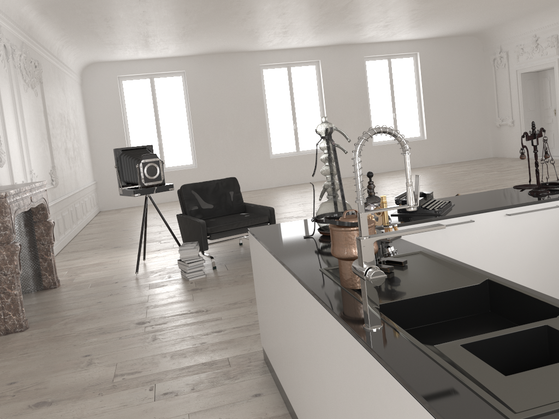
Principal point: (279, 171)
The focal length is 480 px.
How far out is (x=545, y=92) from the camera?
13.6 metres

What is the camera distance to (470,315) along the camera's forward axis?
1.68 m

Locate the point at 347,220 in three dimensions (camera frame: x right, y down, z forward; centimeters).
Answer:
(24, 18, 174)

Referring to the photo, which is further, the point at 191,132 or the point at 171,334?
the point at 191,132

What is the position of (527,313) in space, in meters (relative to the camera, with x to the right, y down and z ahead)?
(0.78, 0.45, 1.51)

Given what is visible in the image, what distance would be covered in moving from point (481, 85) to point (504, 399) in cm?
1554

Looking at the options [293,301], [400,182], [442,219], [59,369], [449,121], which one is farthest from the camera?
[449,121]

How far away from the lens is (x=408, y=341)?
128 centimetres

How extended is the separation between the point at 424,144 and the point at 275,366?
506 inches

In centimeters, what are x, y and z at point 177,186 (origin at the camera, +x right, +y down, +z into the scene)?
(-277, 42, 1304)

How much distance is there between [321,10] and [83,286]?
679 cm

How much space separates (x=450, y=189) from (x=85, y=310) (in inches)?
288

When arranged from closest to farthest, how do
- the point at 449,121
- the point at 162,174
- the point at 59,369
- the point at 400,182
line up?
the point at 59,369 → the point at 162,174 → the point at 400,182 → the point at 449,121

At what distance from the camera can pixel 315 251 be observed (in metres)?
2.34

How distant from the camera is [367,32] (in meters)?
12.4

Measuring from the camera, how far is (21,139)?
21.0 feet

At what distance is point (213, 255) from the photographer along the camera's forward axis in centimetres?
629

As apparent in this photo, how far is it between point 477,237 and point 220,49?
1057 centimetres

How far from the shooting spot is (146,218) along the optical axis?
6.09 m

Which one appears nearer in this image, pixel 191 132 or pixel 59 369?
pixel 59 369

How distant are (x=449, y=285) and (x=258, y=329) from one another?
2296 millimetres

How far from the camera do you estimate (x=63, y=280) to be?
5887 mm

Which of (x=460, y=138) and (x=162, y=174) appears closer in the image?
(x=162, y=174)
